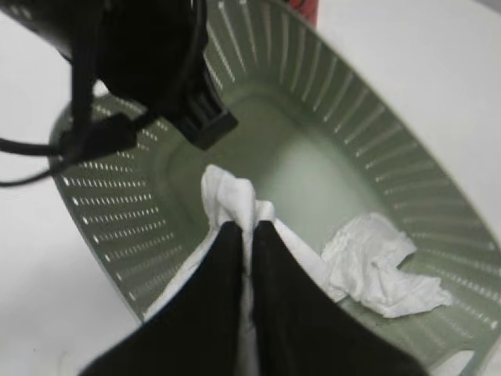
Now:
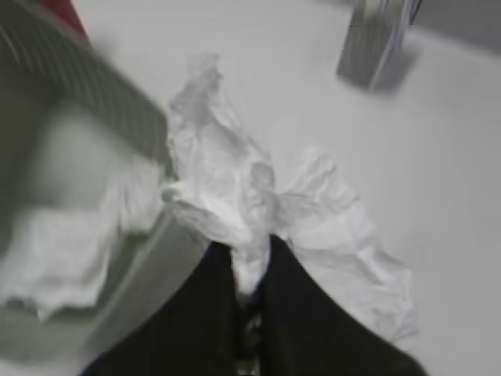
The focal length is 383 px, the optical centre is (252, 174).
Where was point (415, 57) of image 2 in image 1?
out of view
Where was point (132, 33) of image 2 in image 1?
[359, 27]
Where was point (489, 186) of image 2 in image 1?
out of view
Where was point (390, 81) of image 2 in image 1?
out of view
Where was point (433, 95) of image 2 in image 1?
out of view
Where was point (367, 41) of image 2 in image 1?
out of view
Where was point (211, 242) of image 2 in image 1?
on the gripper
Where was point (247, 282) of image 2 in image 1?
moved
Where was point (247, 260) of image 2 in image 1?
moved
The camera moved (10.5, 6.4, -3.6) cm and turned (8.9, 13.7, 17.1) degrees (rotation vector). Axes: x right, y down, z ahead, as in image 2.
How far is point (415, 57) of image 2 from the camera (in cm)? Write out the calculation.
Same point in image 1: out of view, so can't triangulate
Estimated depth ≈ 39.1 cm
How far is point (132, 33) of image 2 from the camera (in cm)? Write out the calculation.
Same point in image 1: (359, 27)
Lens distortion: small
Without the rotation = (359, 27) rotated by (-8.9, -13.7, -17.1) degrees = (228, 84)
Disparity in x = 228 − 132 = 96 px
Pixels from centre = 228 − 252 = -24 px
Depth = (focal length × move right − pixels from centre × move ahead) / disparity = (383 × 10.5 − (-24) × (-3.6)) / 96 = (4021.5 − 86.4) / 96 = 3935.1 / 96 = 41.0 cm
